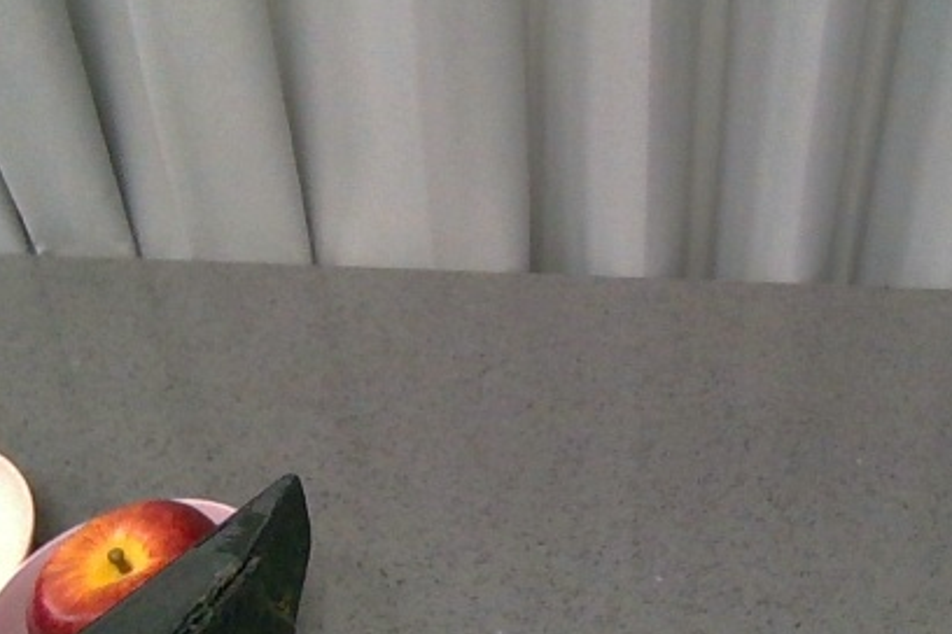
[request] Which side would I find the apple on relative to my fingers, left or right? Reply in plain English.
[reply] To center on the apple, the arm must translate left.
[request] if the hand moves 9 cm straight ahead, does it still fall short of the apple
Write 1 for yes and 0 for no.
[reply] 1
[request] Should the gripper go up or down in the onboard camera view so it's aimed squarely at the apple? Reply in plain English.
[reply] In the wrist camera image, pointing straight at the apple requires the gripper to move down.
